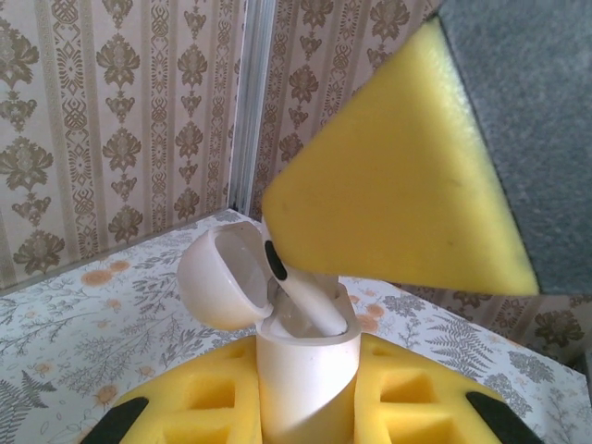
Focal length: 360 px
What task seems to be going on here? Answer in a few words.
Handling an earbud at its case
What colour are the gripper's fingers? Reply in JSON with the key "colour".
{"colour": "yellow"}
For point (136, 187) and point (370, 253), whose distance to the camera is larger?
point (136, 187)
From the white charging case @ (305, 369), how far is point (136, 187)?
~64.5 cm
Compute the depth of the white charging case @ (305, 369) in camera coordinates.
~6.7 cm
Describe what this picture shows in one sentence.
A gripper with yellow fingers holds an open white earbud case with a white earbud in it, above a surface with a floral print and in front of patterned wallpaper.
